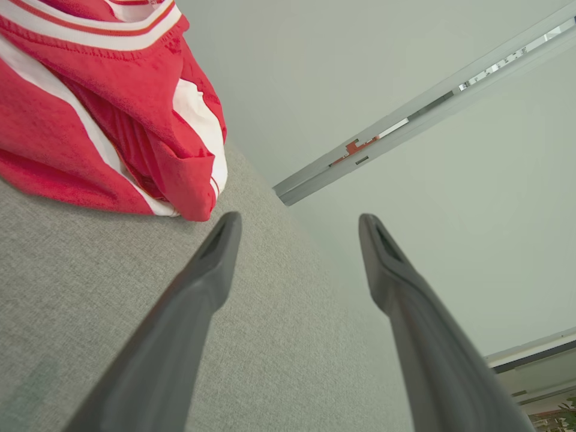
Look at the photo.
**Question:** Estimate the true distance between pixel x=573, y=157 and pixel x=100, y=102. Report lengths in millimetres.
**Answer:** 978 mm.

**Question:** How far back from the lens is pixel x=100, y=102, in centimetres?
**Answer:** 17.8 cm.

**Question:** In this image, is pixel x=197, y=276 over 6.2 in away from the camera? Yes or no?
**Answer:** No.

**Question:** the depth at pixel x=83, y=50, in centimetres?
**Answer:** 15.9 cm.

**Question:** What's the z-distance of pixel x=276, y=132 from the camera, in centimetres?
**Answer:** 71.2 cm.

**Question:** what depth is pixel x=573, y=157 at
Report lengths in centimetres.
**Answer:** 68.9 cm.

